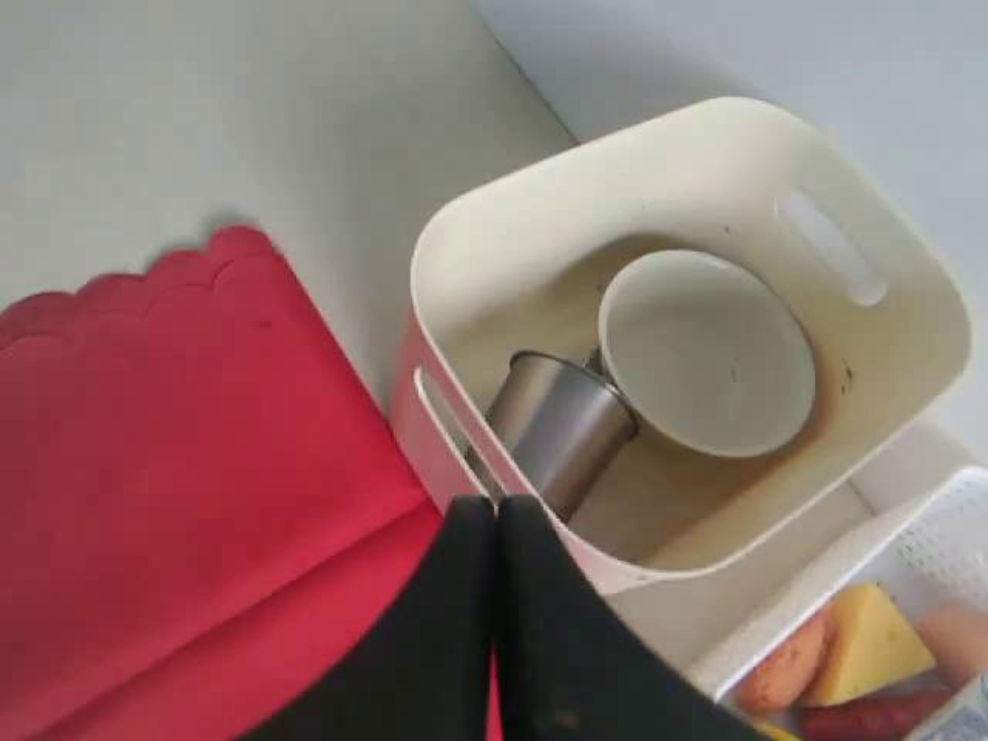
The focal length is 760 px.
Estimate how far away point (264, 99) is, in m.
0.480
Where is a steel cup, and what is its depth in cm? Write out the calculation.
Location: (559, 425)
Endpoints: (502, 385), (608, 465)
Apparent size = sqrt((608 - 502)**2 + (465 - 385)**2) = 133 px
True size ~ 6.6 cm
Depth = focal length * true size / apparent size = 760 * 6.6 / 133 = 37.7 cm
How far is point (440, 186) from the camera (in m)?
0.484
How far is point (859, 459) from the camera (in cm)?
30.5
